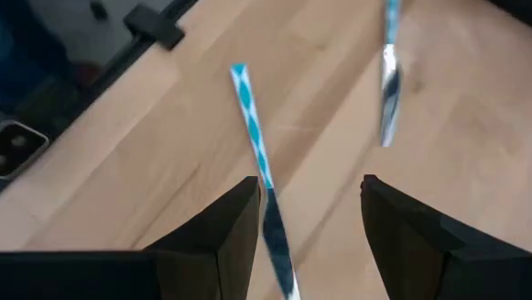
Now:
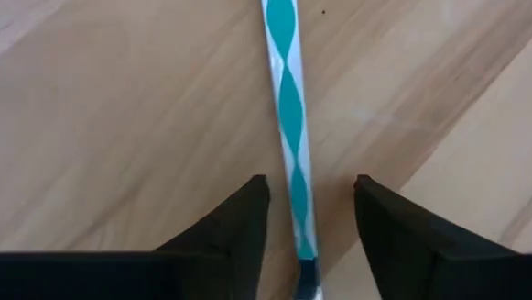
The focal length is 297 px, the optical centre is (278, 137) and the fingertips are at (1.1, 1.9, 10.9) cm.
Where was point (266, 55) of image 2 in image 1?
[241, 111]
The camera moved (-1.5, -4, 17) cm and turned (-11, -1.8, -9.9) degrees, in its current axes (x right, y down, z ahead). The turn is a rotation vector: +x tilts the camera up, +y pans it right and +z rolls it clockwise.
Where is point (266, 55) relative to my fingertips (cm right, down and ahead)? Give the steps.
In image 1: (241, 111)
Lens distortion: small
Corrected for the turn = (241, 111) rotated by (11, 1.8, 9.9) degrees = (259, 47)
Parallax in y = 47 - 55 = -8 px, too small to triangulate
Depth by eye: about 10.3 cm
Right of the camera = (x - centre x) * depth / focal length = (266 - 278) * 10.3 / 297 = -0.4 cm
Down from the camera = (y - centre y) * depth / focal length = (55 - 137) * 10.3 / 297 = -2.8 cm
Offset = (right, down, depth) - fingertips = (-0.4, -2.8, 10.3) - (1.1, 1.9, 10.9) = (-1.5, -4.7, -0.6) cm
Between the fingers? no
